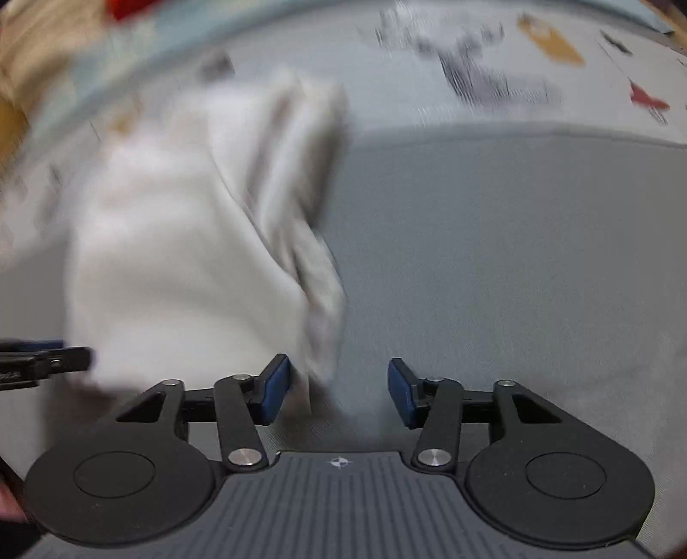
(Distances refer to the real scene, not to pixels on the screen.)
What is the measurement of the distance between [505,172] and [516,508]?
230mm

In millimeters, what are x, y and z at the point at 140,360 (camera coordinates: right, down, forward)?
(-118, 42, 163)

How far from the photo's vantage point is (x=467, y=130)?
228 millimetres

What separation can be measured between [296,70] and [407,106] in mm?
150

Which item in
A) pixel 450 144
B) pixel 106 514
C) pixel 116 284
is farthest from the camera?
pixel 450 144

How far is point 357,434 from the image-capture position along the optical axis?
169 mm

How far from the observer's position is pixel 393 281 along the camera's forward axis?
0.197 metres

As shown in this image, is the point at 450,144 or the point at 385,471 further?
the point at 450,144

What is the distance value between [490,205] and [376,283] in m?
0.099

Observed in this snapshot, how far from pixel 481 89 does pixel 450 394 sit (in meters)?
0.293

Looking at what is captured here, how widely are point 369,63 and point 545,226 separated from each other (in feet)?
0.813

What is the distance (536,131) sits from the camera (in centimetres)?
21.6

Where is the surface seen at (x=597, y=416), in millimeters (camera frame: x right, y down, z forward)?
(159, 77, 139)

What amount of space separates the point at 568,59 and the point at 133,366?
538mm

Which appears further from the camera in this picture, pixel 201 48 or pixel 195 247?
pixel 201 48

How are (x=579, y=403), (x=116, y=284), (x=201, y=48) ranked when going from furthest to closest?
1. (x=201, y=48)
2. (x=116, y=284)
3. (x=579, y=403)

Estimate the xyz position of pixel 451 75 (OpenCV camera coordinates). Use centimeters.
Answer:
(11.4, -21.5, 25.8)

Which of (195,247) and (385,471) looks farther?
(195,247)

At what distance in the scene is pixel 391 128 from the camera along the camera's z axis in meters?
0.242

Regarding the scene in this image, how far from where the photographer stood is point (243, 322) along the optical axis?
0.509 feet

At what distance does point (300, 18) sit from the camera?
1.208ft

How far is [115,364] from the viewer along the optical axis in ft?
0.552

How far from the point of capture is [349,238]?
213 mm
